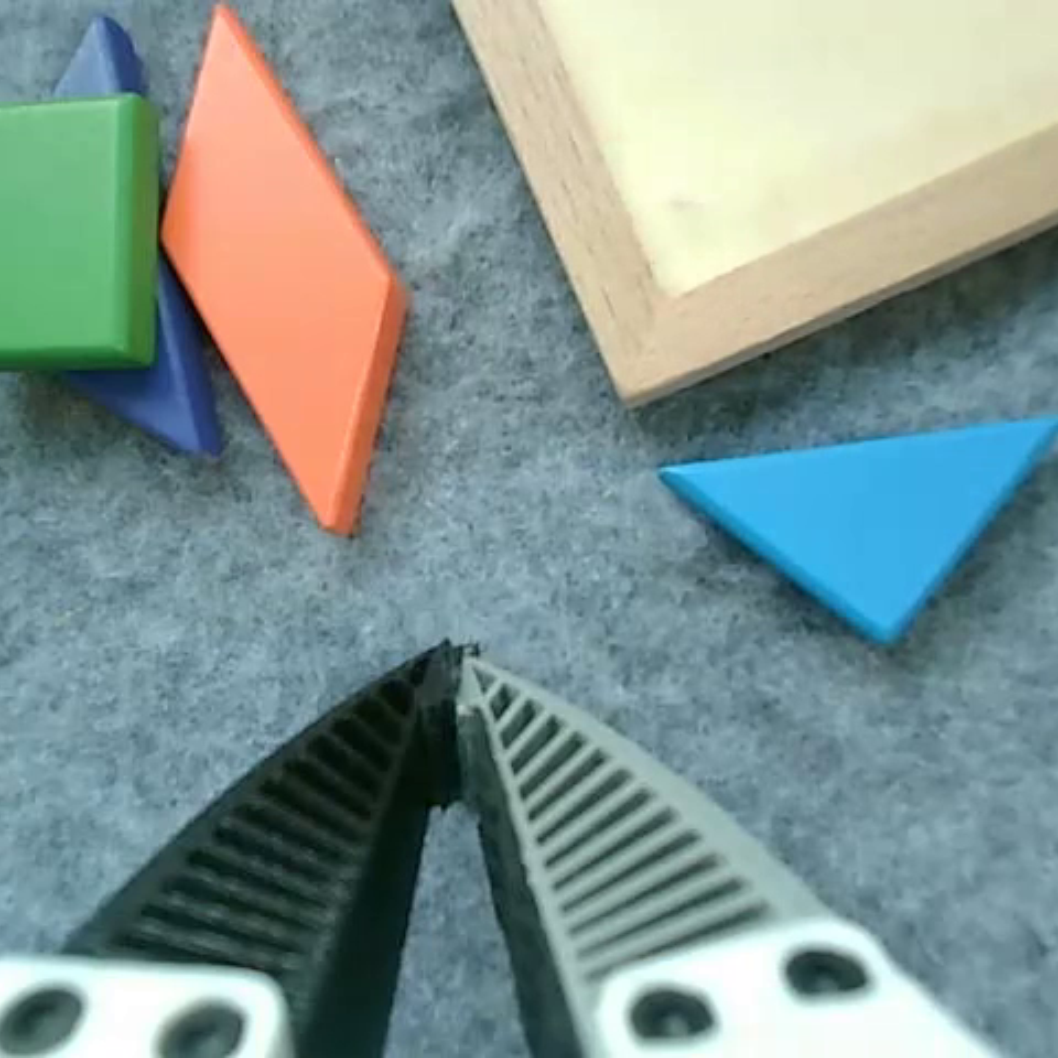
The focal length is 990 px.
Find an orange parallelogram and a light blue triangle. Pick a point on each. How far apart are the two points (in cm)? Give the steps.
Orange parallelogram: pixel (281, 265), depth ~ 12.9 cm
Light blue triangle: pixel (876, 519), depth ~ 11.2 cm
Difference in the image plane ~ 7.8 cm
Depth difference = 12.9 - 11.2 = 1.7 cm
Total distance = sqrt(difference in the image plane**2 + depth difference**2) = sqrt(7.8**2 + 1.7**2) = 8.0 cm
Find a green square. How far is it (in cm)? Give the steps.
Pixel: (29, 232)
Opposite edges: (24, 104), (24, 369)
Size in the image = 369 - 104 = 265 px
Real size ~ 3.4 cm
Depth = focal length * real size / size in the image = 990 * 3.4 / 265 = 12.7 cm
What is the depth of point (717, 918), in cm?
8.0
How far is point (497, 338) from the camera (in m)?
0.131
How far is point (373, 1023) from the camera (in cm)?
9.3
